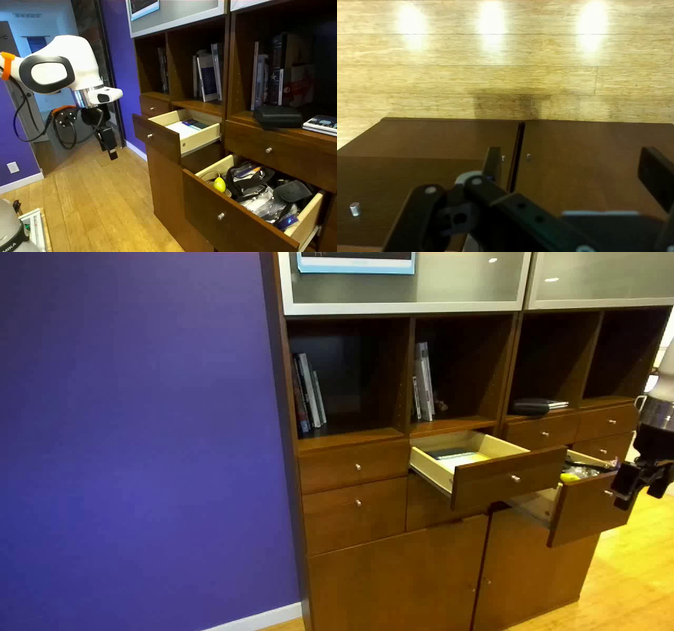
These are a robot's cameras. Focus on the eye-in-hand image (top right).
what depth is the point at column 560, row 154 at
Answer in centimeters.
96.2cm
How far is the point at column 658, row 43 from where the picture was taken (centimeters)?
106.4cm
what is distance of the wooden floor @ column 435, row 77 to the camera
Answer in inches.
49.1in
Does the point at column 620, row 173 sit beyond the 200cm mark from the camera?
nope
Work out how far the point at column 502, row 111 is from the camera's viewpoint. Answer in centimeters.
128.5cm
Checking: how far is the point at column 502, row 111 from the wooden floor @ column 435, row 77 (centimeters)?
35.4cm
